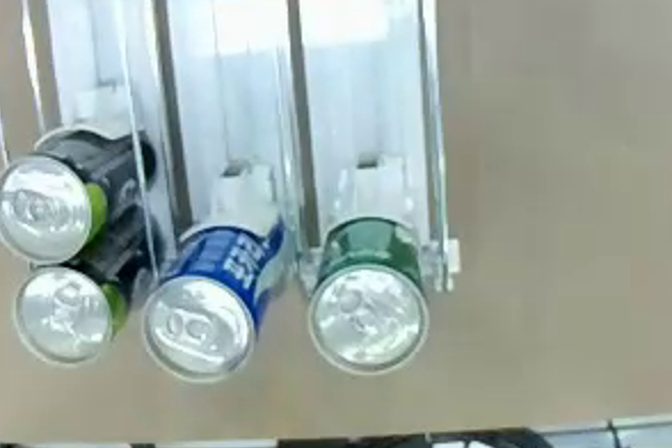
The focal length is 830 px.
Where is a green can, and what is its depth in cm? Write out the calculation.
Position in the image: (366, 309)
Endpoints: (314, 294), (424, 294)
Size in pixels = 424 - 314 = 110 px
Actual size ≈ 4.7 cm
Depth = focal length · actual size / size in pixels = 830 · 4.7 / 110 = 35.5 cm
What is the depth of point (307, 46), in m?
0.455
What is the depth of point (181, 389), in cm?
53.1
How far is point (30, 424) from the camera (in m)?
0.545
